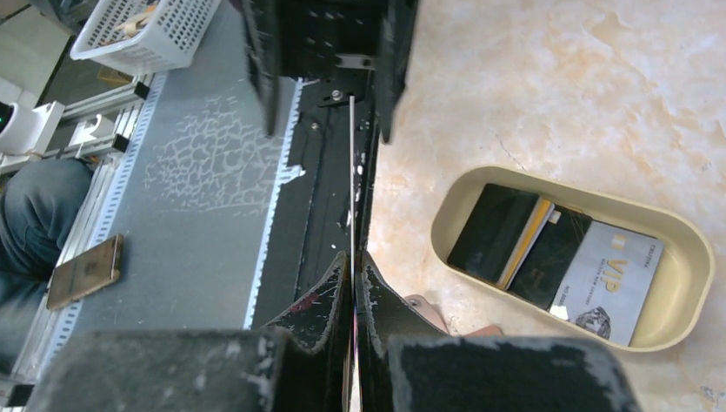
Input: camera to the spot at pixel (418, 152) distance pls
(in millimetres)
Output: 418
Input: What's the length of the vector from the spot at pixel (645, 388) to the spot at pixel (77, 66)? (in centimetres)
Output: 418.4
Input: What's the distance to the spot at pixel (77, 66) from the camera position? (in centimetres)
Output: 321.4
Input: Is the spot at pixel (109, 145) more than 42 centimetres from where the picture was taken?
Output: Yes
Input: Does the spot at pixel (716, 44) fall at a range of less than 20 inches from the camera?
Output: Yes
